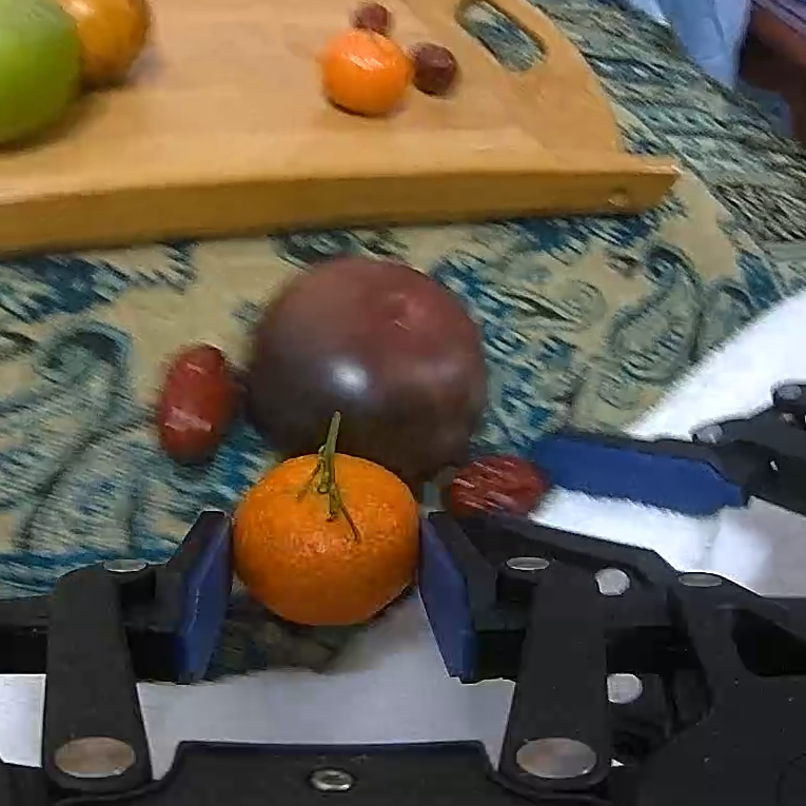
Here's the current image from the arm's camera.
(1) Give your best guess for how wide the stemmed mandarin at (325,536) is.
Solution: 3.5 centimeters
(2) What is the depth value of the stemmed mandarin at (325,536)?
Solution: 13.6 centimeters
